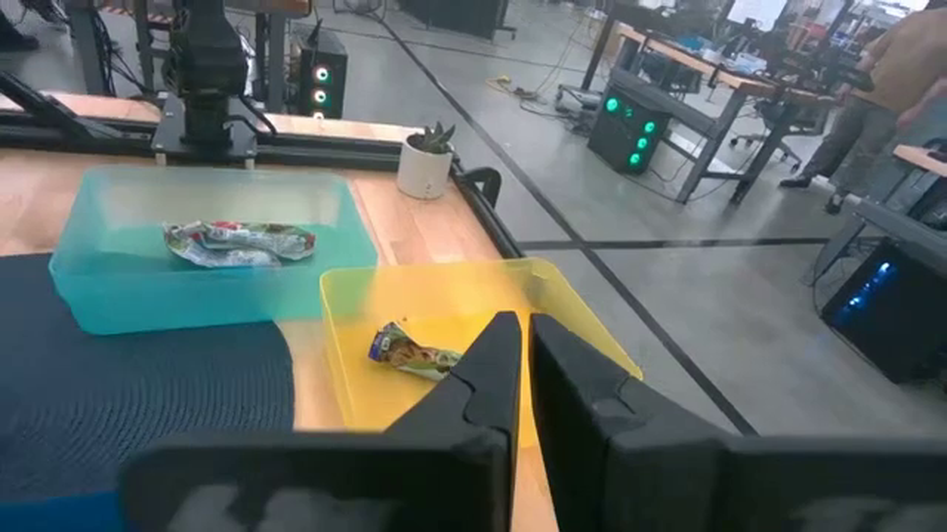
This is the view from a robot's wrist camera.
Laterally, the yellow tray at pixel x=441, y=300 lies away from the gripper tips by 1.8 in to the left.
Along where the gripper points, the separation between its tips and the teal tray at pixel x=133, y=288 is 9.8 in.
In the photo, the teal tray at pixel x=133, y=288 is found to the left of the gripper.
